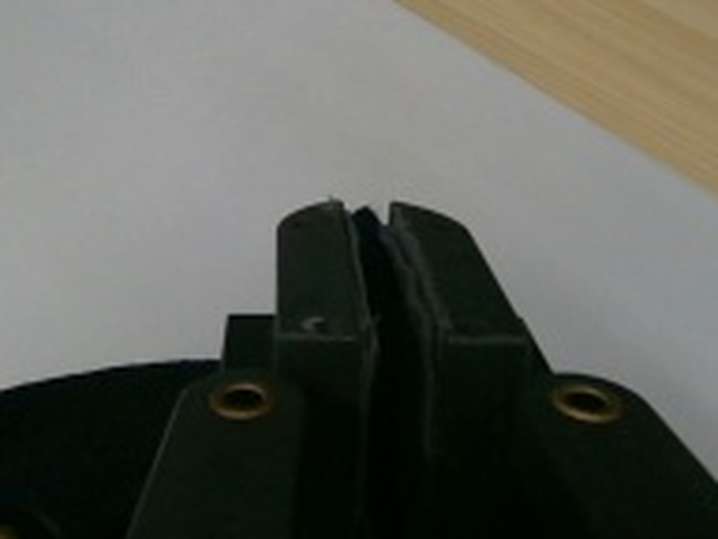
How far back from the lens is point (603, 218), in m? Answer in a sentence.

Seen from the camera, point (603, 218) lies at a depth of 0.240 m.

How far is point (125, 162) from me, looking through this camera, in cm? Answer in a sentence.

Point (125, 162) sits 26.5 cm from the camera.

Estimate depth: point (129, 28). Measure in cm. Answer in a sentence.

Looking through the camera, point (129, 28) is about 29.9 cm away.

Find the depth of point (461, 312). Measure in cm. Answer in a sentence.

The camera sees point (461, 312) at a depth of 8.3 cm.

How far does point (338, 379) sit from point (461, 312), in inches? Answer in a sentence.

A straight line from point (461, 312) to point (338, 379) would be 0.6 in long.

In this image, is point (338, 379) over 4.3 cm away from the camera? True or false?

true

